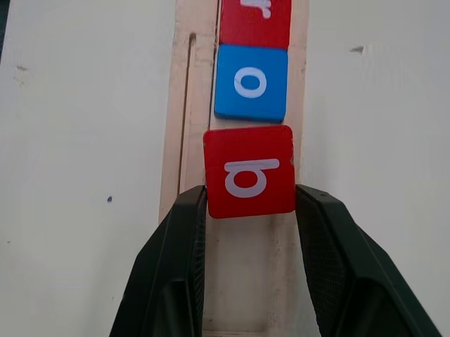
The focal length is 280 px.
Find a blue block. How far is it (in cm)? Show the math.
Position in the image: (252, 74)
Edges: (249, 119), (253, 48)
Size in pixels = sqrt((253 - 249)**2 + (119 - 48)**2) = 71 px
Real size ~ 3.0 cm
Depth = focal length * real size / size in pixels = 280 * 3.0 / 71 = 11.8 cm
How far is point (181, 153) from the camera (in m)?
0.127
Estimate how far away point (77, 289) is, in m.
0.130
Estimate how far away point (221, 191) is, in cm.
9.7
